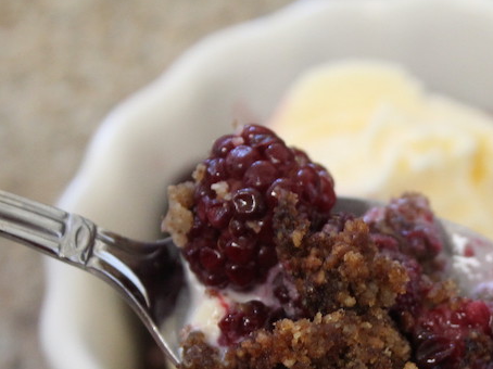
Need to know the nearer one: the blackberry at (250,206) or the vanilla ice cream.
The blackberry.
In terms of distance to the camera, which is greater: point (325,313) or point (59,89)?
Point (59,89).
Would you say point (128,368) or point (200,228) is farther from the camera?
Point (128,368).
From point (128,368), how far is the vanilla ice cream at (412,148) in centimeters?
About 5.9 centimetres.
